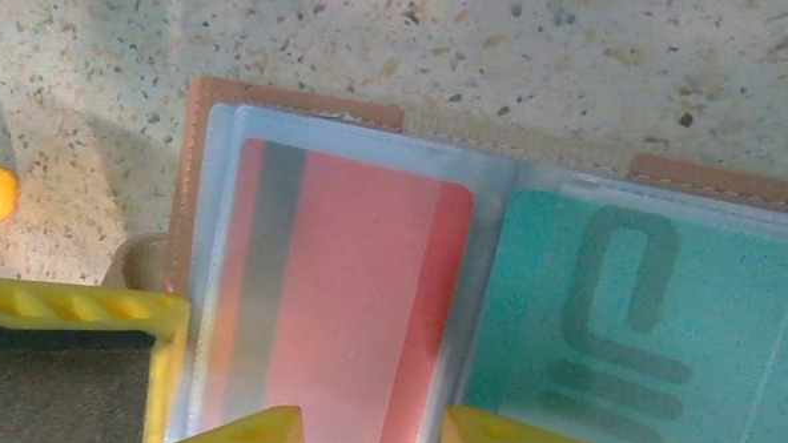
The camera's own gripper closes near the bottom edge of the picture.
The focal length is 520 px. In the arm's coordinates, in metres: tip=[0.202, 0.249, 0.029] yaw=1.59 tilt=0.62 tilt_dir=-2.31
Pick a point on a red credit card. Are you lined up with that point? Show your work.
Red credit card: pixel (336, 301)
Where the gripper would land, going straight down: (396, 413)
Offset right in the image ~ -0.014 m
Offset up in the image ~ 0.022 m
Image right, in the arm's axes = (cos(yaw), sin(yaw)) = (cos(1.59), sin(1.59)) = (-0.019, 1.000)
Image up, in the arm's axes = (-sin(yaw), cos(yaw)) = (-1.000, -0.019)
Move = offset right * image right + offset up * image up = -0.014 * (-0.019, 1.000) + 0.022 * (-1.000, -0.019) = (-0.022, -0.014) m
Target = tip + move = (0.202, 0.249) + (-0.022, -0.014) = (0.180, 0.235) m
Length of the move = sqrt((-0.022)**2 + (-0.014)**2) = 0.026 m
Lined up (within 0.02 m)? 0.026 >= 0.02, so no
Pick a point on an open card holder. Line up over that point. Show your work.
Open card holder: pixel (289, 101)
Where the gripper would land, going straight down: (396, 413)
Offset right in the image ~ -0.031 m
Offset up in the image ~ 0.066 m
Image right, in the arm's axes = (cos(yaw), sin(yaw)) = (cos(1.59), sin(1.59)) = (-0.019, 1.000)
Image up, in the arm's axes = (-sin(yaw), cos(yaw)) = (-1.000, -0.019)
Move = offset right * image right + offset up * image up = -0.031 * (-0.019, 1.000) + 0.066 * (-1.000, -0.019) = (-0.065, -0.032) m
Target = tip + move = (0.202, 0.249) + (-0.065, -0.032) = (0.137, 0.217) m
Length of the move = sqrt((-0.065)**2 + (-0.032)**2) = 0.072 m
Lined up already (within 0.02 m)? 0.072 >= 0.02, so no
